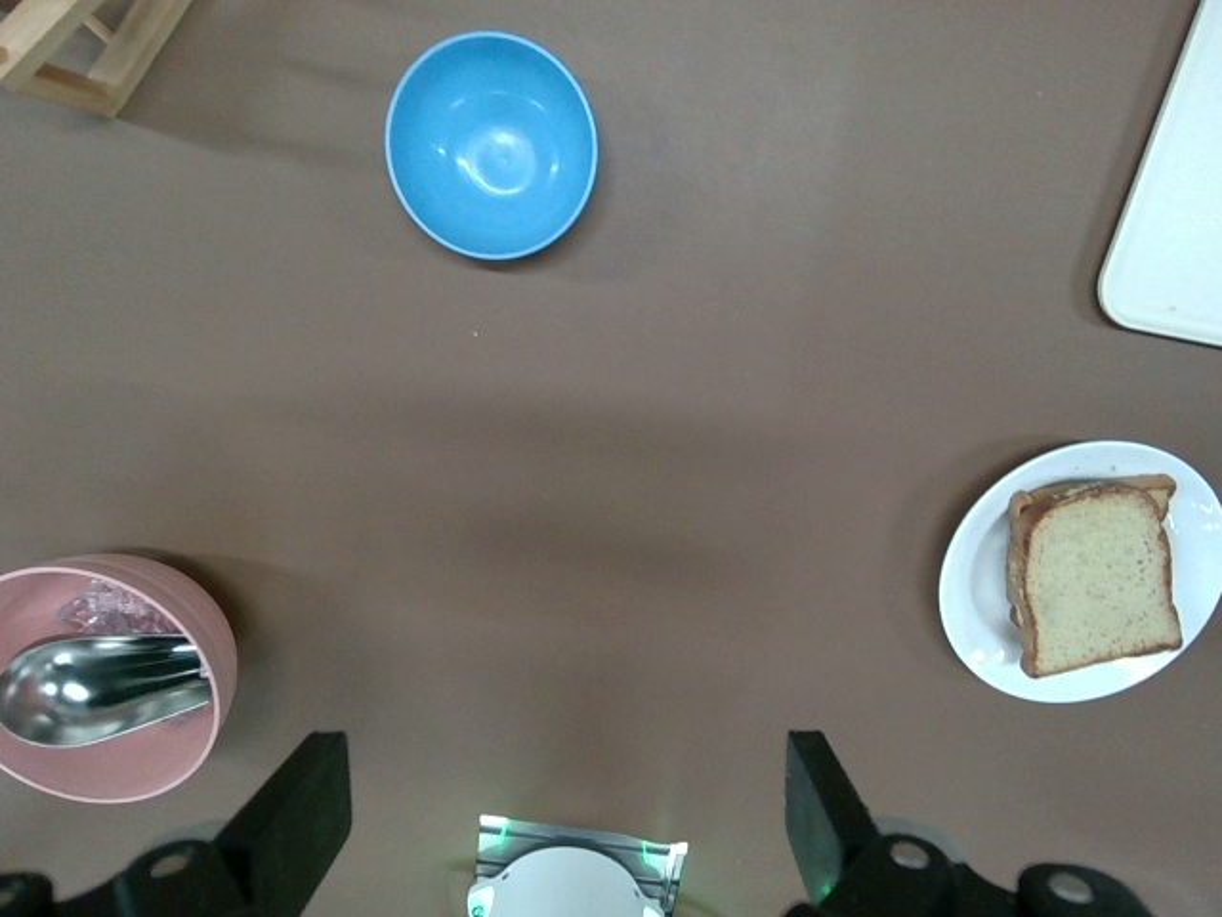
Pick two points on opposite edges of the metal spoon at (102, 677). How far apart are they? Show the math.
Actual size ≈ 8.0 cm
Opposite edges: (99, 637), (108, 738)
Apparent size = √((108 - 99)² + (738 - 637)²) = 101 px
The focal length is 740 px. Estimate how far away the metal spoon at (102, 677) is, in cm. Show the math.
Depth = focal length × actual size / apparent size = 740 × 8.0 / 101 = 58.6 cm
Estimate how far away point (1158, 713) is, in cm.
64.7
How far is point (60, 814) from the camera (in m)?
0.683
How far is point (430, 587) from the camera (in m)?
0.615
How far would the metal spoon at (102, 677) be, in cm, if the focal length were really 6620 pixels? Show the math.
Depth = focal length × actual size / apparent size = 6620 × 8.0 / 101 = 524.4 cm
